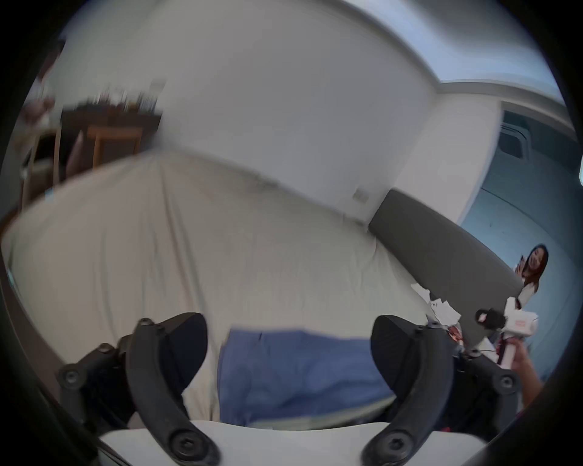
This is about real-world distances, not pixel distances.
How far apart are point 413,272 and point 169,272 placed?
1.392m

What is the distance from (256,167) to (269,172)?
0.388 ft

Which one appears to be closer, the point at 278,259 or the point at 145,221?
the point at 145,221

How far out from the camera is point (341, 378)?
285 millimetres

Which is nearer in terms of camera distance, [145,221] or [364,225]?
[145,221]

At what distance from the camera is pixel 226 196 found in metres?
0.827

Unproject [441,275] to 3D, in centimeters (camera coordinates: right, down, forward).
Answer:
(97.4, 27.1, 83.4)

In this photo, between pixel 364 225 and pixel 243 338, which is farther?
pixel 364 225

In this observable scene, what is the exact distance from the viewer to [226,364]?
0.762ft

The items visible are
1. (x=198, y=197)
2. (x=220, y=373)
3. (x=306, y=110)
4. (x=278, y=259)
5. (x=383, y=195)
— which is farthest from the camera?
(x=383, y=195)

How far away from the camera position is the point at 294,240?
780 millimetres

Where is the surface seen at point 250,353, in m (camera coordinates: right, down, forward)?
(-0.080, 0.230, 0.275)

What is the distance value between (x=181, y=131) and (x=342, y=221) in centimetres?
161.6

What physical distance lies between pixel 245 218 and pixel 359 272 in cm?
59.9

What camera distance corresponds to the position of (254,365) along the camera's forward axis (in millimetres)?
255

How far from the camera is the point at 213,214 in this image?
634mm

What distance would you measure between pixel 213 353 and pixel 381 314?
1.969ft

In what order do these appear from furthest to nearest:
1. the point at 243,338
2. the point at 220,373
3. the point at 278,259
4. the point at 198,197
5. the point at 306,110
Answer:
the point at 306,110 > the point at 198,197 > the point at 278,259 > the point at 243,338 > the point at 220,373

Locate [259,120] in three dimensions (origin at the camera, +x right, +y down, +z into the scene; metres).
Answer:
(-0.256, -0.894, 1.160)

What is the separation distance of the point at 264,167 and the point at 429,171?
4.872 feet

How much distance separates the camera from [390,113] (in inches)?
47.10

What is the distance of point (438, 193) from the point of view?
1063mm

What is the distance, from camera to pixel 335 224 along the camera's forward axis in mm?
1314
